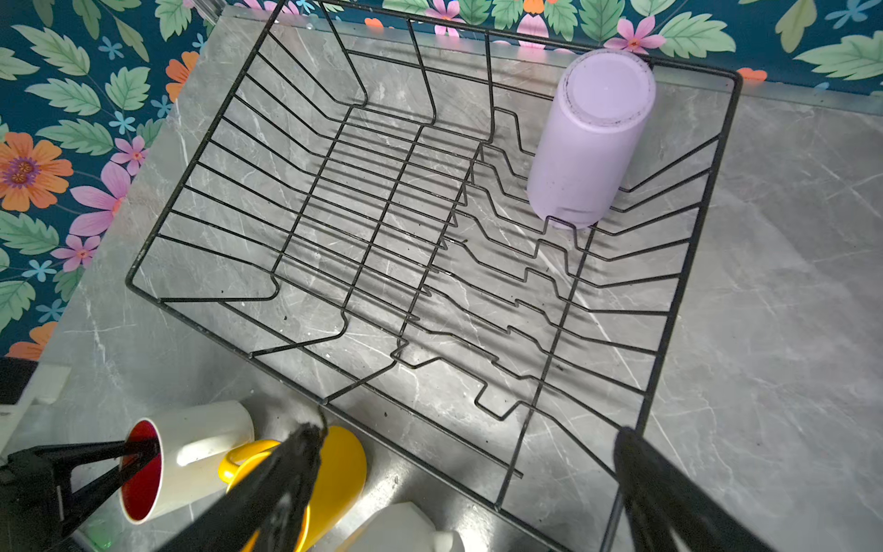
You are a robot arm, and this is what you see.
Side to side, the width of the lilac tumbler is about 6 cm.
Of the yellow mug @ (341, 476) and the lilac tumbler, nearest the camera position is the lilac tumbler.
The distance separating the lilac tumbler @ (605, 94) and the yellow mug @ (341, 476) is roughly 36 cm.
